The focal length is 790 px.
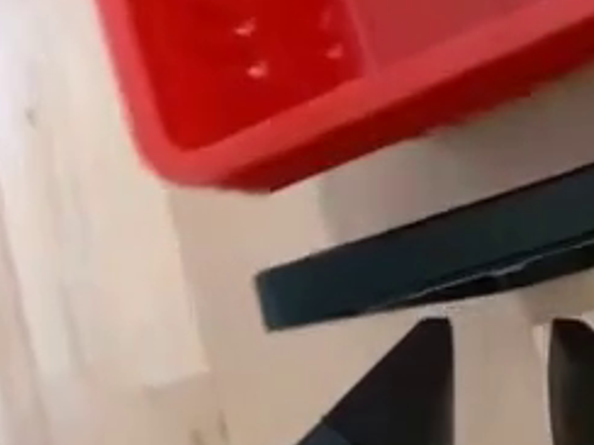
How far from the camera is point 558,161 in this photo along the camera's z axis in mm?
291

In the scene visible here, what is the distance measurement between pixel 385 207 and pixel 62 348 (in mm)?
174

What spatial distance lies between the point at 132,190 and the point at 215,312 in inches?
2.73

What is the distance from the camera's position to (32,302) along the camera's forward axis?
401 mm

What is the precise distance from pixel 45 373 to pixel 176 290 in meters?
0.082

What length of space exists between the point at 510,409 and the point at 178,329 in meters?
0.151

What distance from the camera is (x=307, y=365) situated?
1.107 feet

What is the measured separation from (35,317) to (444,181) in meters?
0.211

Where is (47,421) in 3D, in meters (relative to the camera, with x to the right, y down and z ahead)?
(-0.115, 0.094, 0.395)

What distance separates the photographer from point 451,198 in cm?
31.0

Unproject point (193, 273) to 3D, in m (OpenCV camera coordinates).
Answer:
(-0.044, 0.023, 0.363)

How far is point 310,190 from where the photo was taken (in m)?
0.338

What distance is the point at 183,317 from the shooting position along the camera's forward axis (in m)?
0.364

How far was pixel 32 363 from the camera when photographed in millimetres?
400

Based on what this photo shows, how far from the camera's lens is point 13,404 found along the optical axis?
0.404m

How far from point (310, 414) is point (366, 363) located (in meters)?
0.034

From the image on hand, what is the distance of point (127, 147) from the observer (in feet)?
1.246

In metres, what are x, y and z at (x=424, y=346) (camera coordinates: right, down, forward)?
(0.015, 0.015, 0.092)
